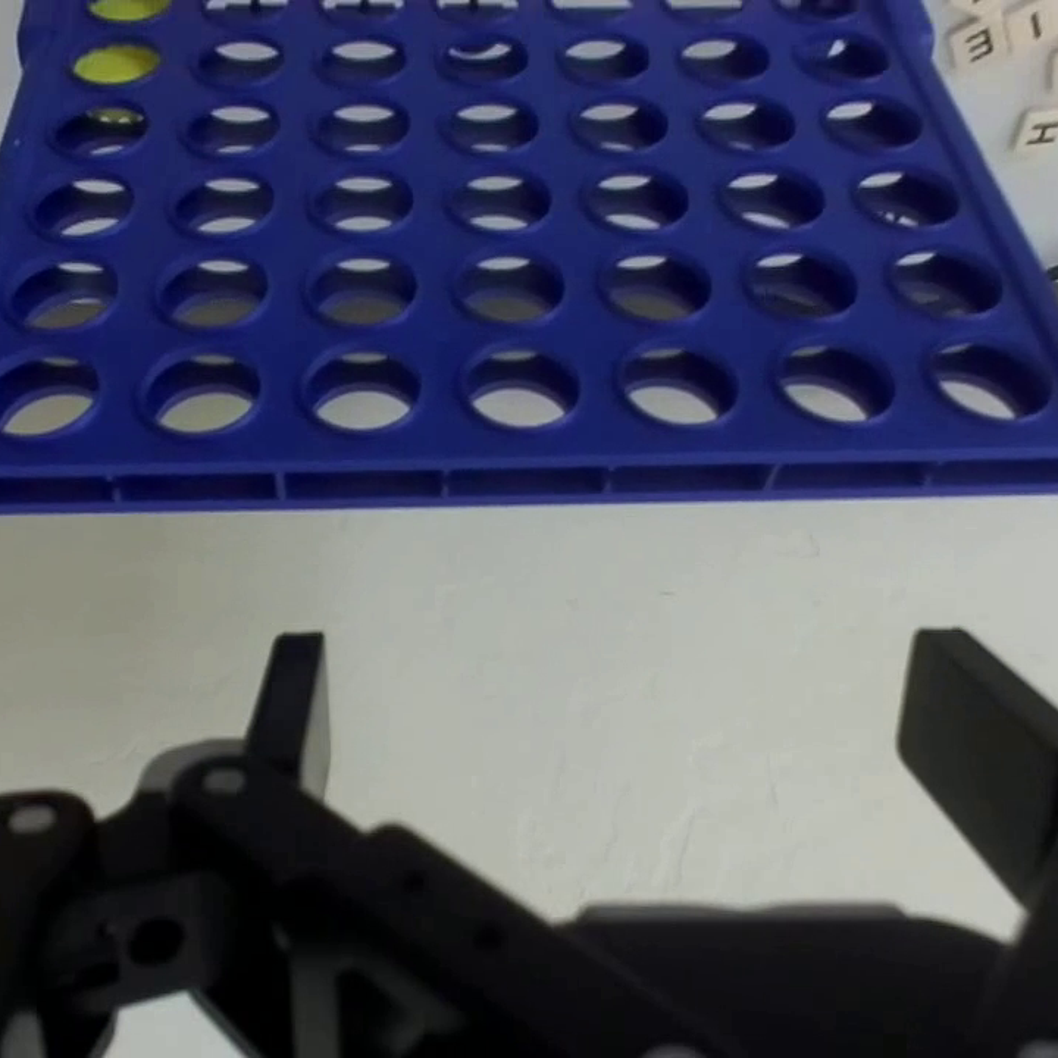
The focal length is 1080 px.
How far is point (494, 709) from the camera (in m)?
0.445
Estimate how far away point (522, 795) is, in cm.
42.6
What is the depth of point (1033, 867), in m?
0.127
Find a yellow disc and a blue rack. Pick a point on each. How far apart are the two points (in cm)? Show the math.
Yellow disc: pixel (115, 63), depth: about 30.5 cm
Blue rack: pixel (422, 252), depth: about 25.9 cm
Difference across the image: about 10.9 cm
Depth difference = 30.5 - 25.9 = 4.6 cm
Distance = sqrt(difference across the image^2 + depth difference^2) = sqrt(10.9^2 + 4.6^2) = 11.8 cm
